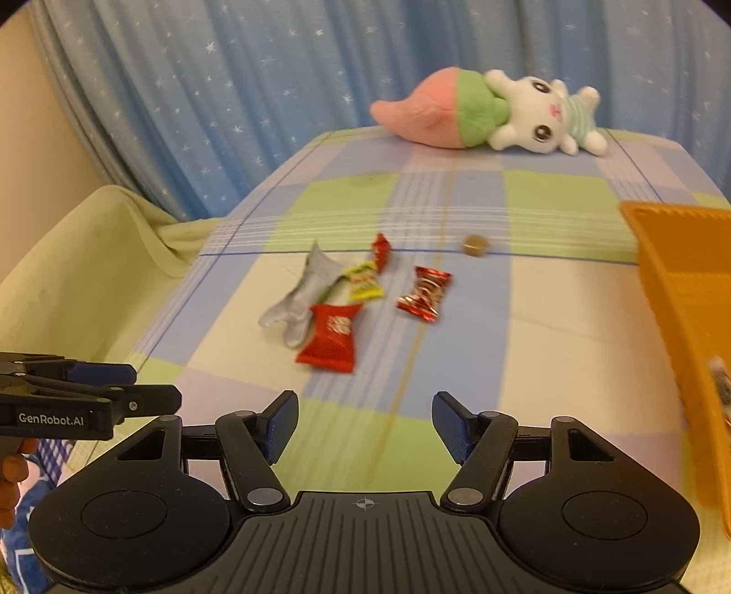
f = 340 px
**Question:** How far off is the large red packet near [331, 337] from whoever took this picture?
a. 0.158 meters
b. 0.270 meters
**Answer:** b

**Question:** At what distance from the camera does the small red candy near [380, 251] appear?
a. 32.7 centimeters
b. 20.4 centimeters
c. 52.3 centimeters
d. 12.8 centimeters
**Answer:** a

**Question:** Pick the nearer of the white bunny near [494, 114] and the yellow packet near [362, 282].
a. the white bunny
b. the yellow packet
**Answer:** b

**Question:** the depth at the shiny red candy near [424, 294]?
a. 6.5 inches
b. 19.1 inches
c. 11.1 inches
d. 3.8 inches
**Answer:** c

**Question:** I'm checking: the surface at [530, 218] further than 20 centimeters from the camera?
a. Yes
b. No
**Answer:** a

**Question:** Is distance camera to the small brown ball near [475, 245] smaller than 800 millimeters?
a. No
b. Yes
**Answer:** b

